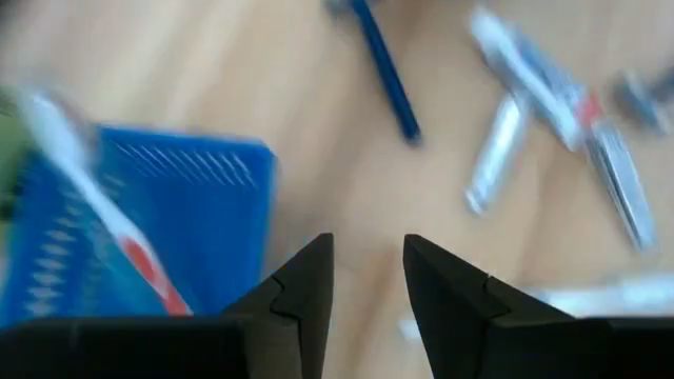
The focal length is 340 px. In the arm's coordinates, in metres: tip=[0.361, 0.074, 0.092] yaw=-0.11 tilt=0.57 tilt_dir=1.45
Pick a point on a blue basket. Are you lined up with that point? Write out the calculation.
Blue basket: at (187, 183)
Going straight down, the gripper lands at: (357, 261)
Error right in the picture ≈ -0.104 m
Error up in the picture ≈ 0.048 m
Picture right, in the arm's axes = (cos(yaw), sin(yaw)) = (cos(-0.11), sin(-0.11)) = (0.994, -0.110)
Picture up, in the arm's axes = (-sin(yaw), cos(yaw)) = (0.110, 0.994)
Move = error right × picture right + error up × picture up = -0.104 × (0.994, -0.110) + 0.048 × (0.110, 0.994) = (-0.098, 0.059) m
New position = tip + move = (0.361, 0.074) + (-0.098, 0.059) = (0.263, 0.133) m
Length of the move = √((-0.098)² + 0.059²) = 0.114 m
Lined up (within 0.02 m)? 0.114 ≥ 0.02, so no
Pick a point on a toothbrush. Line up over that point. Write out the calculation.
Toothbrush: at (53, 120)
Going straight down, the gripper lands at: (357, 261)
Error right in the picture ≈ -0.132 m
Error up in the picture ≈ 0.058 m
Picture right, in the arm's axes = (cos(yaw), sin(yaw)) = (cos(-0.11), sin(-0.11)) = (0.994, -0.110)
Picture up, in the arm's axes = (-sin(yaw), cos(yaw)) = (0.110, 0.994)
Move = error right × picture right + error up × picture up = -0.132 × (0.994, -0.110) + 0.058 × (0.110, 0.994) = (-0.125, 0.072) m
New position = tip + move = (0.361, 0.074) + (-0.125, 0.072) = (0.236, 0.146) m
Length of the move = √((-0.125)² + 0.072²) = 0.144 m
Lined up before moving (within 0.02 m)? 0.144 ≥ 0.02, so no
